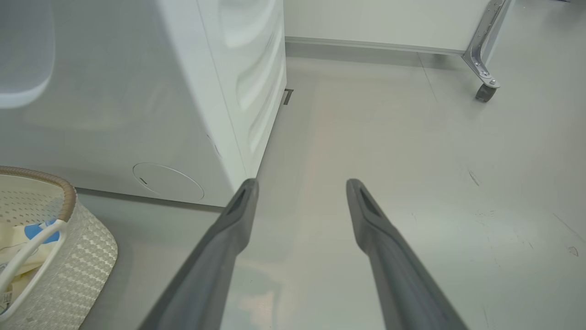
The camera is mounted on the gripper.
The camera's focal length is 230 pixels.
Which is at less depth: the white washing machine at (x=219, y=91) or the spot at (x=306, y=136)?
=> The white washing machine at (x=219, y=91)
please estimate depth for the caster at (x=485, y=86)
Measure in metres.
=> 0.613 metres
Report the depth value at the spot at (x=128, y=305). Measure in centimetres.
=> 32.7 centimetres
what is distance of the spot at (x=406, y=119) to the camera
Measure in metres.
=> 0.595 metres
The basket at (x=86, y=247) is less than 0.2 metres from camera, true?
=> No
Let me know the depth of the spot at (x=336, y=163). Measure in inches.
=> 19.8 inches
